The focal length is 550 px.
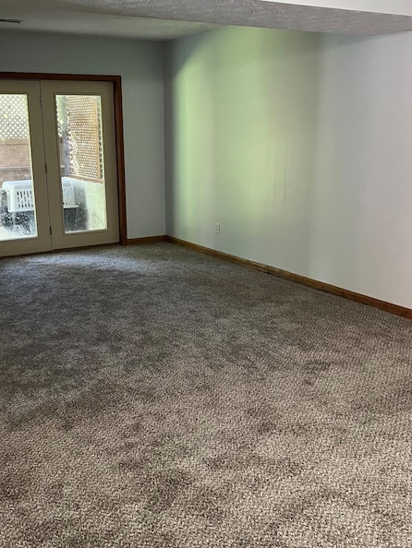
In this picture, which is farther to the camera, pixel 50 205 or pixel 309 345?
pixel 50 205

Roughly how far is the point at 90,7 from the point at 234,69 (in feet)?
9.25

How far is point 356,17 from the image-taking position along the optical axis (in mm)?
3404

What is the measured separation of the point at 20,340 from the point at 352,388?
225cm

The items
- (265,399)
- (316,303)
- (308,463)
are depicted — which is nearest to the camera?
(308,463)

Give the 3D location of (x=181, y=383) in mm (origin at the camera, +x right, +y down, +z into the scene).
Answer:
(-144, 637, 3182)

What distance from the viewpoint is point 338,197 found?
4.75 m

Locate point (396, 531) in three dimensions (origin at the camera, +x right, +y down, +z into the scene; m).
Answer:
(0.69, 0.94, 2.04)

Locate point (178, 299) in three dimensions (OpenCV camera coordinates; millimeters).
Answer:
(-240, 221, 4762)

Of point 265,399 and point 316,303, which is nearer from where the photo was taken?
point 265,399

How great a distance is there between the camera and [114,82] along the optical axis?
6636mm

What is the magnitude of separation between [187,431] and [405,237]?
2466mm

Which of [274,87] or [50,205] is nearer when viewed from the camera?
[274,87]

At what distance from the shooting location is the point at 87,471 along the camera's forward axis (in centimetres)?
237

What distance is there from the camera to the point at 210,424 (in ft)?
9.01

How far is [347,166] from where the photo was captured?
15.1 feet

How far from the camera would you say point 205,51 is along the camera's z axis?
6081mm

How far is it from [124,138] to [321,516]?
5572mm

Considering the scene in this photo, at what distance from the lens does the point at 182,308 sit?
4.51 metres

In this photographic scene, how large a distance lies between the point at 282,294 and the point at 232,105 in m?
2.20

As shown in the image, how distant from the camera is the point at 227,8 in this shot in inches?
122

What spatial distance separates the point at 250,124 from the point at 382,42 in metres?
1.68

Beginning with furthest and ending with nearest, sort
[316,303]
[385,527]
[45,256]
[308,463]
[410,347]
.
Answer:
[45,256] > [316,303] > [410,347] > [308,463] > [385,527]
